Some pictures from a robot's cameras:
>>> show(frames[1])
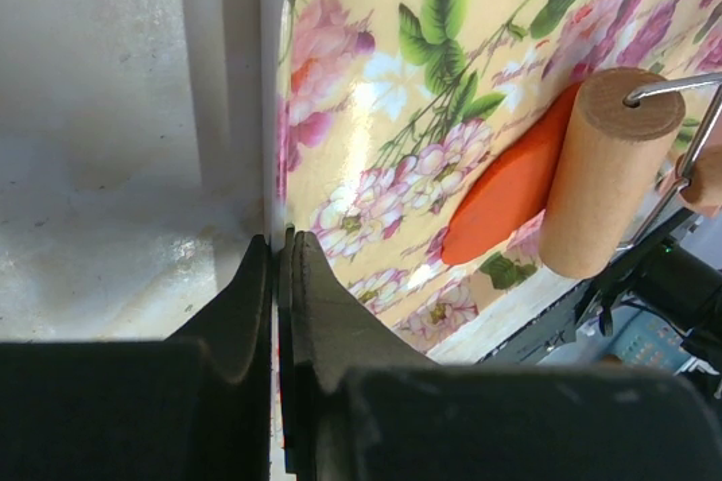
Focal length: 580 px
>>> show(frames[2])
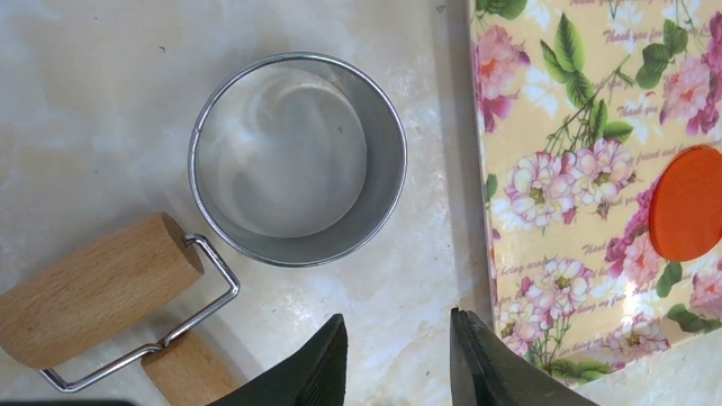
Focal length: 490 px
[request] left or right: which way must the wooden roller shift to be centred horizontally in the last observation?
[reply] right
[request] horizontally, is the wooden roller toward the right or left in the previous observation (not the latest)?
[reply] right
